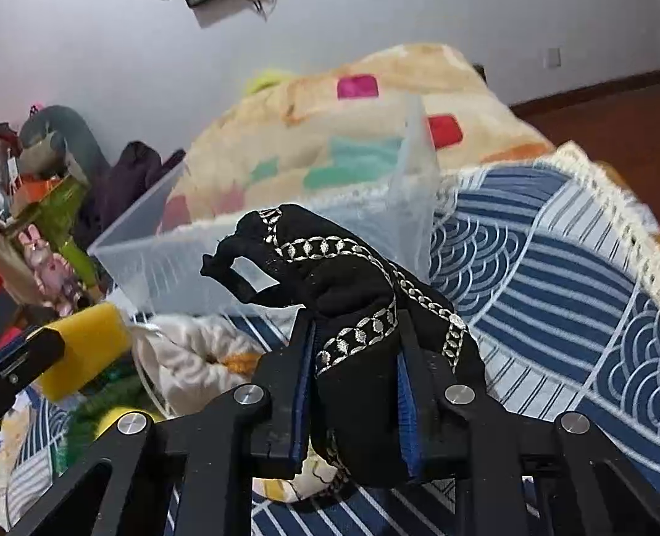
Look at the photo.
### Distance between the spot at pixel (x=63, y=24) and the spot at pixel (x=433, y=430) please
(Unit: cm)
approximately 201.4 centimetres

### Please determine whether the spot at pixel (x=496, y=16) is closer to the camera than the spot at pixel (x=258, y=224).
no

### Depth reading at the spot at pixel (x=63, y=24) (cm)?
approximately 116.2 centimetres

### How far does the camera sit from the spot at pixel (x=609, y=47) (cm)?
approximately 125.5 centimetres

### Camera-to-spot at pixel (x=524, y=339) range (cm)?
approximately 17.0 centimetres

